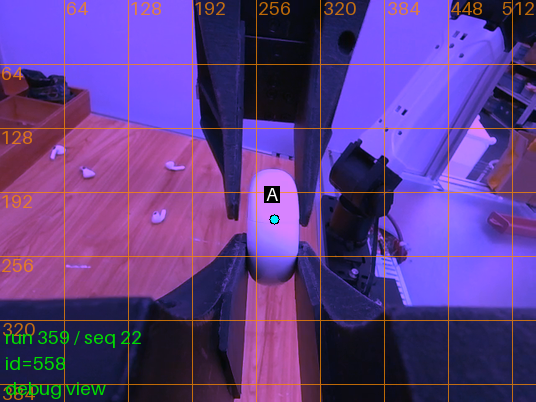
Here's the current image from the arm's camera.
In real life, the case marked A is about 0.05 metres long.
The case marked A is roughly 0.02 metres across.
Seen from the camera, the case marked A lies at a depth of 0.12 metres.
